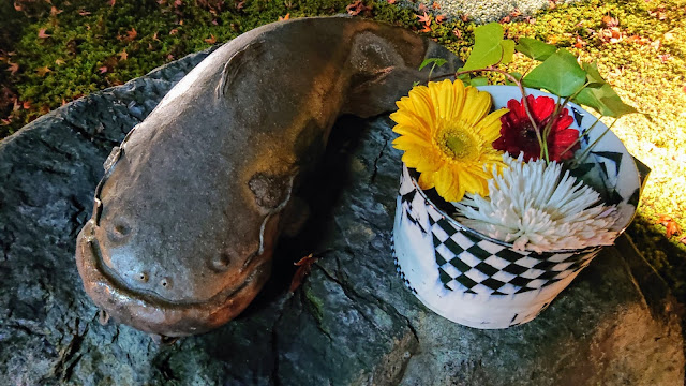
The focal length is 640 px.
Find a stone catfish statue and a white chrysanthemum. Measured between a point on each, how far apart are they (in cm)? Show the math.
Stone catfish statue: at (230, 168), depth ≈ 54.0 cm
White chrysanthemum: at (539, 209), depth ≈ 45.4 cm
Difference across the image ≈ 23.6 cm
Depth difference = 54.0 − 45.4 = 8.6 cm
Distance = √(difference across the image² + depth difference²) = √(23.6² + 8.6²) = 25.1 cm
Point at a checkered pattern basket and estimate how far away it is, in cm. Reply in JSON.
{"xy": [494, 264], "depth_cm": 48.4}
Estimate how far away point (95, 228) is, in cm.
53.1
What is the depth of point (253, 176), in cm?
55.2
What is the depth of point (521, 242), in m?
0.448
